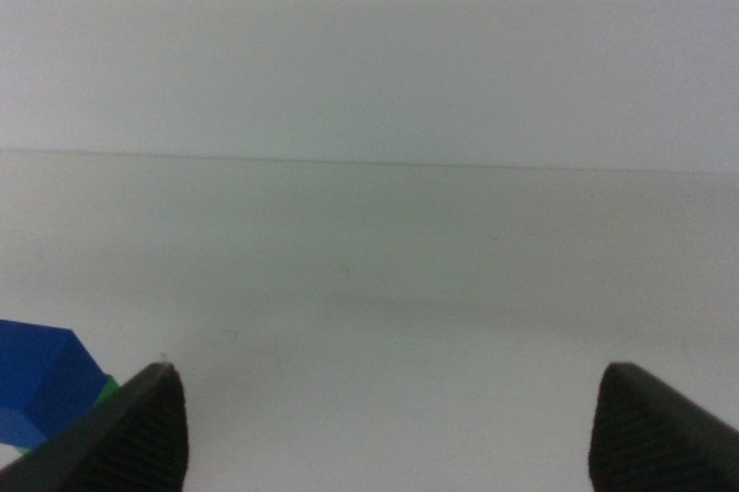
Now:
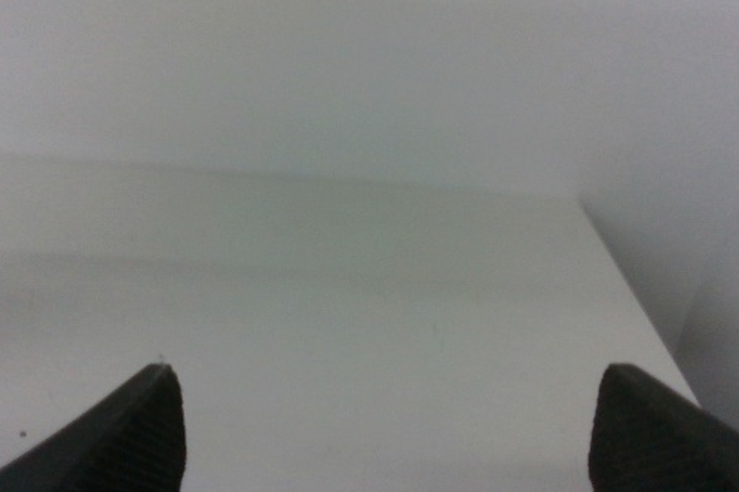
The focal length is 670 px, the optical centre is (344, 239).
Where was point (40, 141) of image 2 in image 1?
[252, 145]
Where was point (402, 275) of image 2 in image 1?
[616, 311]
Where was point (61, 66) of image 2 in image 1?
[264, 83]
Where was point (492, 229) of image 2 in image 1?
[717, 233]
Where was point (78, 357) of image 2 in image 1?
[332, 426]
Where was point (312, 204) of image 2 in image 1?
[516, 204]
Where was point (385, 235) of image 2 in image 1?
[596, 249]
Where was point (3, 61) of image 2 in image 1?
[212, 83]
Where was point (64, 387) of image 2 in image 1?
[328, 462]
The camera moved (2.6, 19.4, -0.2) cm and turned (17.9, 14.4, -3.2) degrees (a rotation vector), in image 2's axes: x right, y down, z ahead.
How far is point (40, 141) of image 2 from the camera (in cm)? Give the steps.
In image 1: (252, 145)
Lens distortion: small
With the camera's turn undone = (252, 145) rotated by (-17.9, -14.4, 3.2) degrees = (68, 348)
Parallax in y = 348 - 141 = 207 px
Pixels from centre = 348 - 239 = 109 px
Depth = (focal length * move down - pixels from centre * move ahead) / parallax = (670 * 19.4 - 109 * (-0.2)) / 207 = (12998 - (-21.8)) / 207 = 13019.8 / 207 = 62.9 cm
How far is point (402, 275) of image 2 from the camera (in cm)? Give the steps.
In image 1: (616, 311)
Lens distortion: small
With the camera's turn undone = (616, 311) rotated by (-17.9, -14.4, 3.2) degrees = (438, 537)
Parallax in y = 537 - 275 = 262 px
Pixels from centre = 537 - 239 = 298 px
Depth = (focal length * move down - pixels from centre * move ahead) / parallax = (670 * 19.4 - 298 * (-0.2)) / 262 = (12998 - (-59.6)) / 262 = 13057.6 / 262 = 49.8 cm
